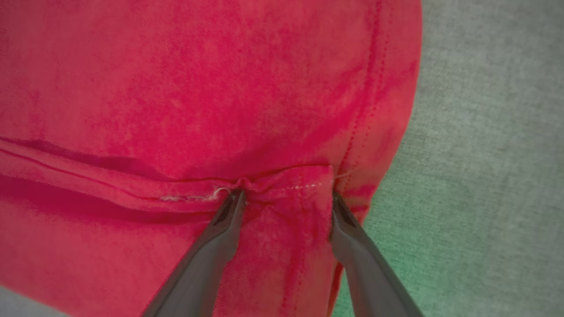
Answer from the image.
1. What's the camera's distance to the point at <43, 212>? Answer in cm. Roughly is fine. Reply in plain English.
The point at <43, 212> lies at roughly 11 cm from the camera.
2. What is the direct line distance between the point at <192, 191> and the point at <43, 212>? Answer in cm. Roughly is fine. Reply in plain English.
The real-world distance between the point at <192, 191> and the point at <43, 212> is approximately 8 cm.
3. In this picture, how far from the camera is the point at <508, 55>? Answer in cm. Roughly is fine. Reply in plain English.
From where the picture was taken, the point at <508, 55> is about 8 cm away.
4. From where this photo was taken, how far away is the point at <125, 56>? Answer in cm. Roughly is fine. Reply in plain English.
The point at <125, 56> sits 9 cm from the camera.
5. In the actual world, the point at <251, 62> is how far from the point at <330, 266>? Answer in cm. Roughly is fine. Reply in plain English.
From the point at <251, 62> to the point at <330, 266> it is 9 cm.
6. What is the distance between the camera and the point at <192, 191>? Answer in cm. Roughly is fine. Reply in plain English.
Seen from the camera, the point at <192, 191> lies at a depth of 10 cm.
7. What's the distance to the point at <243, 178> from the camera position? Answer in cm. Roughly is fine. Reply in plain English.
The camera sees the point at <243, 178> at a depth of 9 cm.
